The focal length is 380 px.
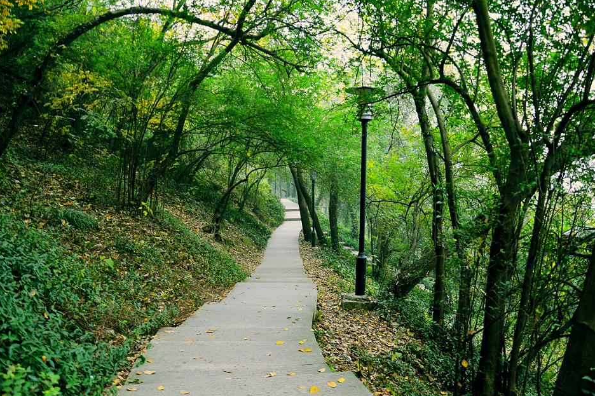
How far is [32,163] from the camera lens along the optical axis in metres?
9.18

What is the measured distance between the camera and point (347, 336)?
20.1 ft

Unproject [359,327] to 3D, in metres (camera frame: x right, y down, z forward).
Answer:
(1.09, 2.28, 6.75)

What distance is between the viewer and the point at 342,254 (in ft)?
65.9

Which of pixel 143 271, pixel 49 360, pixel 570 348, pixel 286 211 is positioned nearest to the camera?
pixel 570 348

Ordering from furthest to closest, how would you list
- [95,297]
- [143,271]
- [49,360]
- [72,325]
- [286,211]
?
[286,211]
[143,271]
[95,297]
[72,325]
[49,360]

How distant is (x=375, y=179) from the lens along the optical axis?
47.2 ft

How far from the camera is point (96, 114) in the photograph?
896 centimetres

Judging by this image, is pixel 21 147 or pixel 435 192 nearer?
pixel 435 192

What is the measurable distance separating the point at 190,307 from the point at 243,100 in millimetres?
6473

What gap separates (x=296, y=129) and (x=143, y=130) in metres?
4.60

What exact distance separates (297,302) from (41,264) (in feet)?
14.1

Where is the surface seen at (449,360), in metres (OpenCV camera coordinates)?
(2.35, 2.51, 5.92)

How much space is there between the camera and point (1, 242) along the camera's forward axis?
4562mm

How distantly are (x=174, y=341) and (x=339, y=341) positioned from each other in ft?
7.82

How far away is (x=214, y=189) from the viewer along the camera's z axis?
19.9 metres

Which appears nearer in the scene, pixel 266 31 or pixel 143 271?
pixel 143 271

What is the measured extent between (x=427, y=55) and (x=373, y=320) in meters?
4.82

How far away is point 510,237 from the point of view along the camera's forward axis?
4.02 metres

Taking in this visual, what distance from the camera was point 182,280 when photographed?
7992 mm

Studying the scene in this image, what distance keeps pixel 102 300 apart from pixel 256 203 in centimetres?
2232

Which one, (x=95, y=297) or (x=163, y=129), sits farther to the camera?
(x=163, y=129)

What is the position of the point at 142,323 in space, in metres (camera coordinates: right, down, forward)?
(-2.17, 1.74, 5.33)
